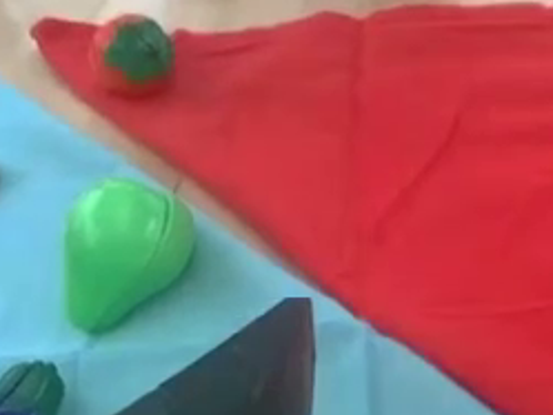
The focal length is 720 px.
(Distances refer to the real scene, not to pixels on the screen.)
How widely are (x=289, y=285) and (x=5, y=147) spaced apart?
0.197 metres

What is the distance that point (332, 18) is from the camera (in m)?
0.440

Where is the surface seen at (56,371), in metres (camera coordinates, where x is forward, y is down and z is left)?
(0.274, 0.060, 0.078)

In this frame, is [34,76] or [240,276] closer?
[240,276]

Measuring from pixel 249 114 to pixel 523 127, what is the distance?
0.141 meters

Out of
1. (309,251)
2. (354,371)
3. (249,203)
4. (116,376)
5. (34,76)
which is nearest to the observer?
(354,371)

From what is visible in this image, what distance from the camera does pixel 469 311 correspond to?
0.881 feet

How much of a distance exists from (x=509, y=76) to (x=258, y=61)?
0.469ft

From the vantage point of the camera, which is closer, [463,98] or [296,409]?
[296,409]

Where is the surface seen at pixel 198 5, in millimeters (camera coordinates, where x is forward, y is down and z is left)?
(500, -135, 49)

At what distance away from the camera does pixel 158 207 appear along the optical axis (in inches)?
11.68

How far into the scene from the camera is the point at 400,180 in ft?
1.077

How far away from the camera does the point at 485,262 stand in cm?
28.5

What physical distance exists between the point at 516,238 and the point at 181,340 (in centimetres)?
14.2

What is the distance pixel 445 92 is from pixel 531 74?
4.8 centimetres

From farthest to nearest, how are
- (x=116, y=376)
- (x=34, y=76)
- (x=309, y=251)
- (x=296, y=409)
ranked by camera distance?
(x=34, y=76)
(x=309, y=251)
(x=116, y=376)
(x=296, y=409)

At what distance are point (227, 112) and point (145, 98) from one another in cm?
5.2

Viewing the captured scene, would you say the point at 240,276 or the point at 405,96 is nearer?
the point at 240,276

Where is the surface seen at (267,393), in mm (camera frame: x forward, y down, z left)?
(84, 22, 1)

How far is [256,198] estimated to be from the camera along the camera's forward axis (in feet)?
1.108

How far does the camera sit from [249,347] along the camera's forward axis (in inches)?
3.53

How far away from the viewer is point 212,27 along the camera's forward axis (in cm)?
47.4

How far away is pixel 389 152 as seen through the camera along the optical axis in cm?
34.4
